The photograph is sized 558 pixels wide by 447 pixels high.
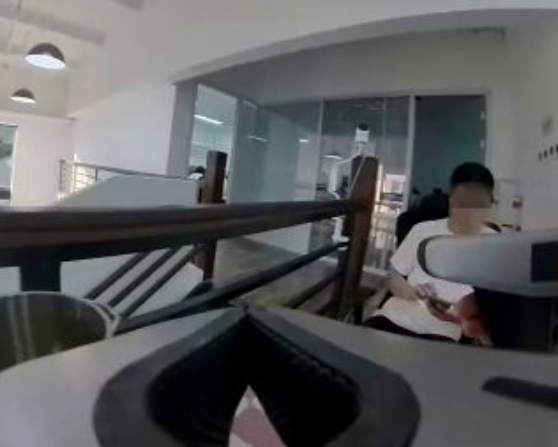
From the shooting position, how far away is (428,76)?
266.4 cm

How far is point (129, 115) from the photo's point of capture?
11.003 feet

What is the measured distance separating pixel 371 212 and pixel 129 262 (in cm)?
176.6

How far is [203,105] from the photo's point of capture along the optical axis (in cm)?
383.6

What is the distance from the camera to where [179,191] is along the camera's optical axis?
2.21 m

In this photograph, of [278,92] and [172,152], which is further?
[278,92]

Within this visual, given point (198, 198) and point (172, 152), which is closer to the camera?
point (198, 198)

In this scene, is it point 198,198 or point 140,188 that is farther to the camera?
point 198,198

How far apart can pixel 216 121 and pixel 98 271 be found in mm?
3161

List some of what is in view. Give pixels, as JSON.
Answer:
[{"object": "kettle", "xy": [22, 334]}]

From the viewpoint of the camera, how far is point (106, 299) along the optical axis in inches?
69.98

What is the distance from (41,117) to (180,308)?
590.3 centimetres

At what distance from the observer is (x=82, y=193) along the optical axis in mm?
1486

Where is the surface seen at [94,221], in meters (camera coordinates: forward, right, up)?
(0.337, -0.268, -0.006)

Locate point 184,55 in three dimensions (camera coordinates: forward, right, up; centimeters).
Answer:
(233.9, -97.4, 176.7)

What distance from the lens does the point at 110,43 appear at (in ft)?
11.23

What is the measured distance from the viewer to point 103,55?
359.4 cm

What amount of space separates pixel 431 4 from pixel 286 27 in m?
1.02
